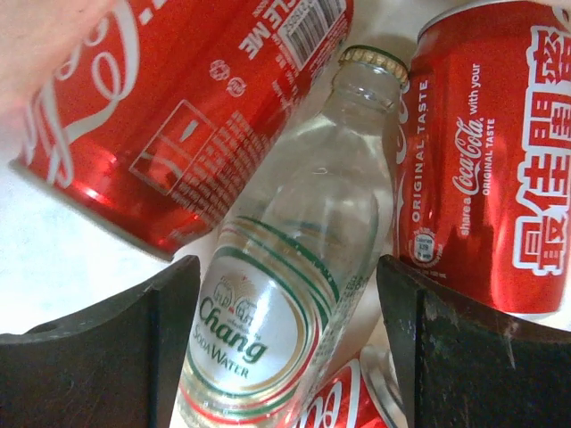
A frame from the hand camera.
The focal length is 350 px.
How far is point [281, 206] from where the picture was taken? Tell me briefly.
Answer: Depth: 12.4 cm.
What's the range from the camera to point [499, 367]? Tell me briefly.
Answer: Approximately 5.9 cm.
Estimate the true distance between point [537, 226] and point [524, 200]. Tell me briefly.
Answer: 0.9 cm
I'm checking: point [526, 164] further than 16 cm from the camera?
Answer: no
